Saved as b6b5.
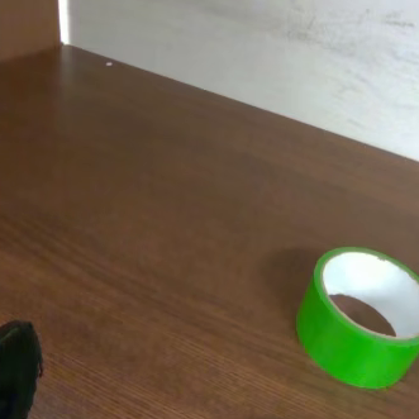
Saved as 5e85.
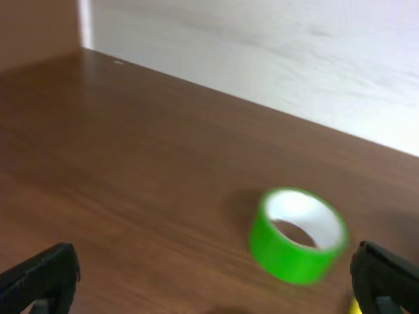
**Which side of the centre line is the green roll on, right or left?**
Right

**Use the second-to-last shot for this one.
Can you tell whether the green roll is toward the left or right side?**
Right

